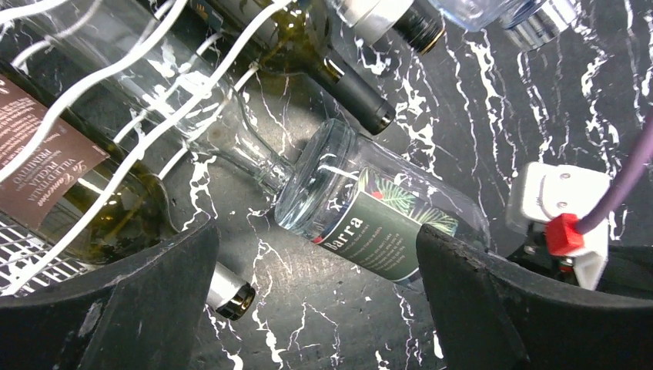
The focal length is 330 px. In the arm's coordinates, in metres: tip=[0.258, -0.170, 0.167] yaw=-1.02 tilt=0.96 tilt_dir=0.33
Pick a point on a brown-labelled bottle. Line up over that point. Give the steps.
Brown-labelled bottle: at (46, 162)
Spot straight below the gripper: (266, 216)
Gap right in the picture ≈ -0.132 m
Gap up in the picture ≈ 0.033 m
Picture right, in the arm's axes = (cos(yaw), sin(yaw)) = (cos(-1.02), sin(-1.02)) = (0.523, -0.852)
Picture up, in the arm's axes = (-sin(yaw), cos(yaw)) = (0.852, 0.523)
Move = gap right · picture right + gap up · picture up = -0.132 · (0.523, -0.852) + 0.033 · (0.852, 0.523) = (-0.041, 0.130) m
Goal = tip + move = (0.258, -0.170) + (-0.041, 0.130) = (0.217, -0.040) m
Length of the move = √((-0.041)² + 0.130²) = 0.136 m
Already lined up (within 0.02 m)? 0.136 ≥ 0.02, so no
